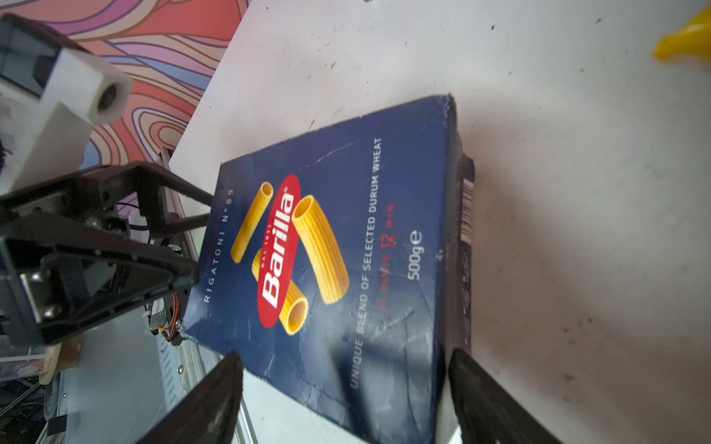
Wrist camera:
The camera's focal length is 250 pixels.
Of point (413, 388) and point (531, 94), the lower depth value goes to point (413, 388).
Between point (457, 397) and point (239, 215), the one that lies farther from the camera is point (239, 215).
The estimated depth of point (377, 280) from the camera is 106 mm.
